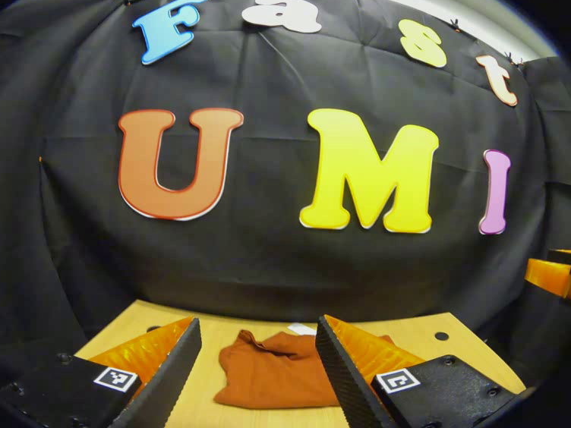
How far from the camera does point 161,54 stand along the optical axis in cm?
49.0

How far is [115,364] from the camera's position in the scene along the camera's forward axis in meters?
0.061

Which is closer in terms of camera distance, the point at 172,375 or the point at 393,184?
the point at 172,375

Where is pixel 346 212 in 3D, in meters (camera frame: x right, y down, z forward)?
(0.143, -0.006, 0.555)

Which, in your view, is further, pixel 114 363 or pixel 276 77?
pixel 276 77

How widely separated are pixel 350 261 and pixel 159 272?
1.619ft

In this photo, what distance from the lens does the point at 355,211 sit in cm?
56.0

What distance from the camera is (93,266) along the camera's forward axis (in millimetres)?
549

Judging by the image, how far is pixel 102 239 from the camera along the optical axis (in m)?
0.519

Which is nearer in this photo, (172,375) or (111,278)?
(172,375)

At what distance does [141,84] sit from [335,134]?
554mm

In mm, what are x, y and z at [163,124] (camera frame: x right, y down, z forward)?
(-301, -260, 518)

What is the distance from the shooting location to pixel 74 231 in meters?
0.498

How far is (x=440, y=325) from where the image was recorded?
2.206 ft

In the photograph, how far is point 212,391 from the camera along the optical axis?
0.361 metres

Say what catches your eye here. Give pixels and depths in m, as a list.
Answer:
- rust-orange garment (271,376): 0.446 m
- small white tag (301,329): 0.634 m
- tabletop (440,336): 0.611 m

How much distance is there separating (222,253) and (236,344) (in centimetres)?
27.5

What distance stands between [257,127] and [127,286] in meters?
0.635
